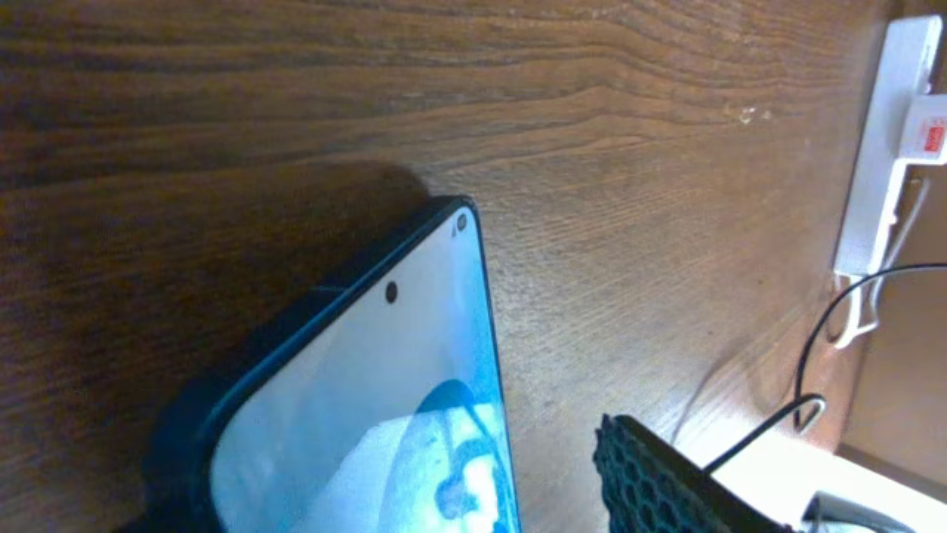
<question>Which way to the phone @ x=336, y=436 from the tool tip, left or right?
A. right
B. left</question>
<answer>B.</answer>
